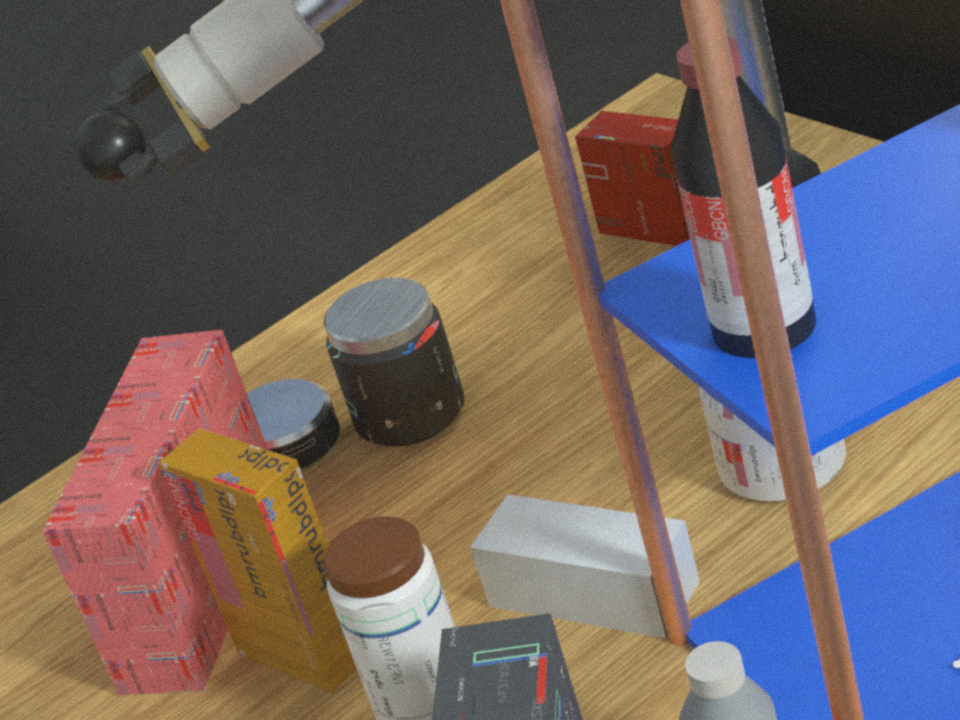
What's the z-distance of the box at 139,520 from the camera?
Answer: 1.35 meters
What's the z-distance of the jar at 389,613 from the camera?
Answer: 1.25 meters
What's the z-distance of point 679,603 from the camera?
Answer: 1.33 meters
